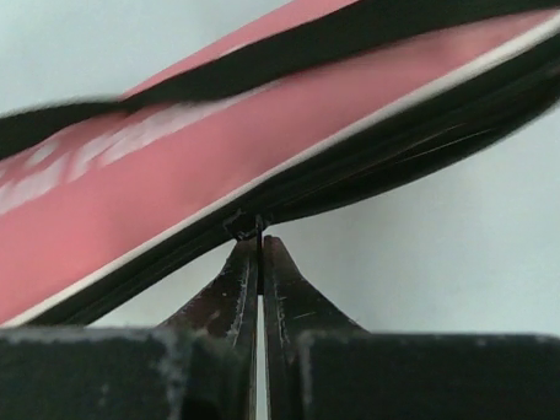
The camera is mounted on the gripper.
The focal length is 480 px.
Query: the depth at the spot at column 389, row 195?
(A) 19.8 cm (B) 28.7 cm
Result: A
Query: Give me the depth of the spot at column 446, row 242.
(A) 19.0 cm (B) 8.2 cm (C) 12.5 cm
Result: A
Query: Are the camera and the spot at column 42, row 41 separated by more than 59 cm?
(A) No (B) Yes
Result: A
Query: Estimate the distance that separates the spot at column 403, row 269 and the spot at column 500, row 30.
(A) 9.5 cm (B) 5.8 cm (C) 15.5 cm (D) 3.6 cm
Result: A
Query: Quick check: how far is the spot at column 79, row 64 from the spot at column 84, row 35? Use centimeters.
Result: 1.7 cm
Query: Does the spot at column 84, row 35 appear deeper in the image than the spot at column 403, row 269?
(A) Yes (B) No
Result: A
